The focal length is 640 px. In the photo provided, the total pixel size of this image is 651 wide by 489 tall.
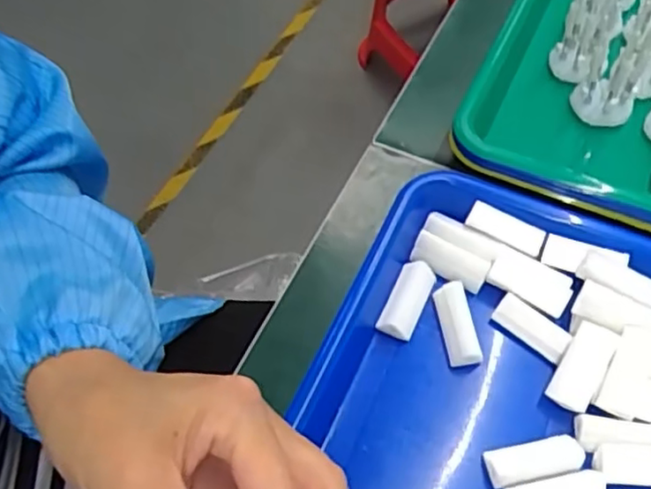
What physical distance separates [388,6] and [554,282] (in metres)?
1.118

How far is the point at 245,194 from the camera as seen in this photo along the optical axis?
4.005ft

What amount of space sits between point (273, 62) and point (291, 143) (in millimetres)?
255

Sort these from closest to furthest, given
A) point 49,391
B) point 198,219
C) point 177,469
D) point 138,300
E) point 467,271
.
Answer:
1. point 177,469
2. point 49,391
3. point 138,300
4. point 467,271
5. point 198,219

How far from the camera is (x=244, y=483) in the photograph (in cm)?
23.0

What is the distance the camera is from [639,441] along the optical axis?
1.027 feet

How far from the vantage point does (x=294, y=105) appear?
132.4 cm

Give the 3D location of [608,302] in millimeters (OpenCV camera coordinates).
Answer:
(154, 31, 347)

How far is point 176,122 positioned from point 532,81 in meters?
1.682

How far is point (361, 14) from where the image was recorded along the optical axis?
1.440 metres

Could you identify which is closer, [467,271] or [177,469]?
[177,469]

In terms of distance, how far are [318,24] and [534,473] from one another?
1.327 m

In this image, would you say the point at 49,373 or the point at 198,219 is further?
the point at 198,219

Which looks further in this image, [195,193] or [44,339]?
[195,193]

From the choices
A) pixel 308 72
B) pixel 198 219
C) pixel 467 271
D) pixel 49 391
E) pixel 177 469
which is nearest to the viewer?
pixel 177 469

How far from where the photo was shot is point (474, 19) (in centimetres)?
50.7

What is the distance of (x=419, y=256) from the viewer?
1.252 ft

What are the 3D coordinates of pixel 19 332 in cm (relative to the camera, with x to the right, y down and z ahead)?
(-13.5, 3.9, 28.0)

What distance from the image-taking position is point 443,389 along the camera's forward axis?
35.1 centimetres

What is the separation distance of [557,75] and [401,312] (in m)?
0.219

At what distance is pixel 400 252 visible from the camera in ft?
1.267

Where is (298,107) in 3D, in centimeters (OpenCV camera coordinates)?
(-5.6, -28.3, 131.5)

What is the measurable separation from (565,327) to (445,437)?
0.093m
